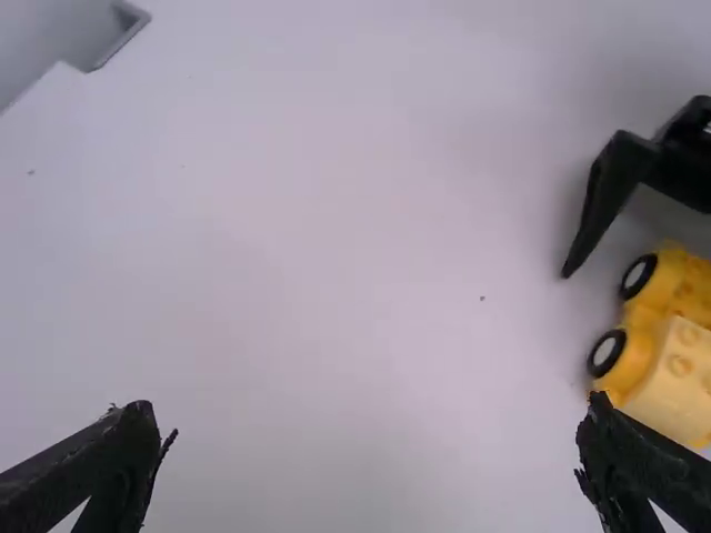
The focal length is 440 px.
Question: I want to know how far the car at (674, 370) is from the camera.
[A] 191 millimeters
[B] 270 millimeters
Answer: A

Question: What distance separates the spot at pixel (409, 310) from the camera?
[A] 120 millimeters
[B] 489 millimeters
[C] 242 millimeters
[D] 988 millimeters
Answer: C

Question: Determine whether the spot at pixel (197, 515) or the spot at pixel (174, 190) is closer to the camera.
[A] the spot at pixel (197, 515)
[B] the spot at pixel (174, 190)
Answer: A

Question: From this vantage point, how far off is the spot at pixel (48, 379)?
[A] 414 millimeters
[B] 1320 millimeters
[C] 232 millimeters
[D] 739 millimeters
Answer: C

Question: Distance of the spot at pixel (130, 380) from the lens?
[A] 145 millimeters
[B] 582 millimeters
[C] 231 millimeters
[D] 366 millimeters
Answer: C

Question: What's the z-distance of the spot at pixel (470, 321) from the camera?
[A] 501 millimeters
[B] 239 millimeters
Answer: B

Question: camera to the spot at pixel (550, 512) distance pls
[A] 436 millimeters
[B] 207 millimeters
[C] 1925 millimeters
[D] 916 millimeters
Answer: B

